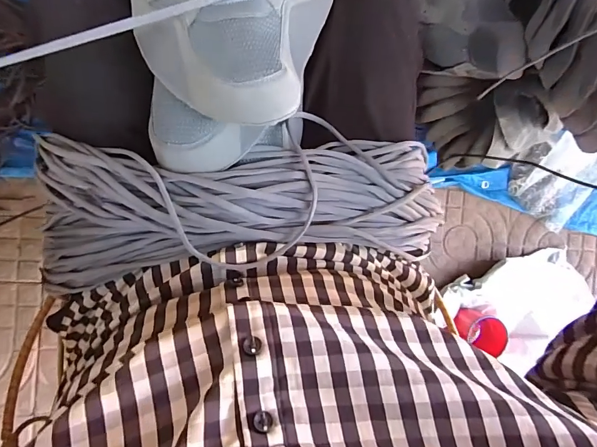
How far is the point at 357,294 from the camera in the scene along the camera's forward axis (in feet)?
0.99

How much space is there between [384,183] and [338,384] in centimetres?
19.1

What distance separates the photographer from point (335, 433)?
0.691 ft

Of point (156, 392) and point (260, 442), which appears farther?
point (156, 392)

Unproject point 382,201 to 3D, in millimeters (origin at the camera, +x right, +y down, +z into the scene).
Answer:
(78, -21, 349)

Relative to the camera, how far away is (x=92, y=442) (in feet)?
0.67

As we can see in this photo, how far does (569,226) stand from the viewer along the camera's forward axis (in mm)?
902

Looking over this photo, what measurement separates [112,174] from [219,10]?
0.15m

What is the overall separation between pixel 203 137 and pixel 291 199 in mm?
88

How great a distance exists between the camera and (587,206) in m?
0.90

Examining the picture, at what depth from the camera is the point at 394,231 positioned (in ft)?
1.21

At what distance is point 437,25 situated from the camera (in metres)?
0.58

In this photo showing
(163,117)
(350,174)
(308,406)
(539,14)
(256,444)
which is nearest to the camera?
(256,444)

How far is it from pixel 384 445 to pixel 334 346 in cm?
5.8

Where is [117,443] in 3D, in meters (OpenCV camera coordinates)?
(-0.099, 0.120, 0.206)

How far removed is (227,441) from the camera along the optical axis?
194 mm

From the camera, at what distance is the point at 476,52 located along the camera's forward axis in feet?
1.92

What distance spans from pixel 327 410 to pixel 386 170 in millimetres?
215

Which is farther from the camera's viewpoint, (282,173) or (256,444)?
(282,173)

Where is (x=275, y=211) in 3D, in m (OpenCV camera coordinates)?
(-0.019, -0.010, 0.321)

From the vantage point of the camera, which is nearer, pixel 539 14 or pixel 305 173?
pixel 305 173

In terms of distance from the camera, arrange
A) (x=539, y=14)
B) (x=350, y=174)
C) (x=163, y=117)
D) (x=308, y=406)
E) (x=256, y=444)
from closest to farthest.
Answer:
(x=256, y=444)
(x=308, y=406)
(x=163, y=117)
(x=350, y=174)
(x=539, y=14)

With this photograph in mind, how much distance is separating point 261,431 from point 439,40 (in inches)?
24.45
